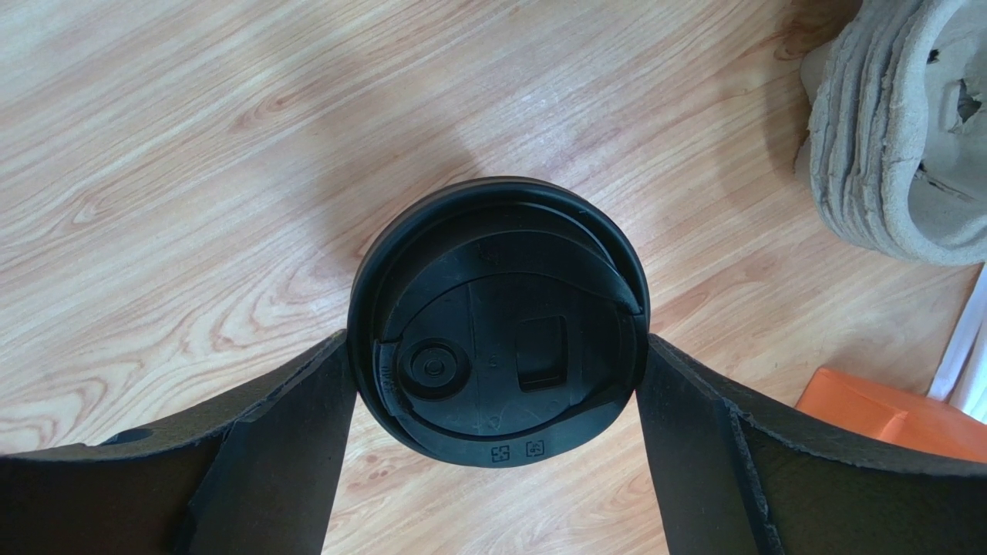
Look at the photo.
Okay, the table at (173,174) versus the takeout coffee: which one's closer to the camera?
the takeout coffee
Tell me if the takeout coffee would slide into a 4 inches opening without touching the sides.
yep
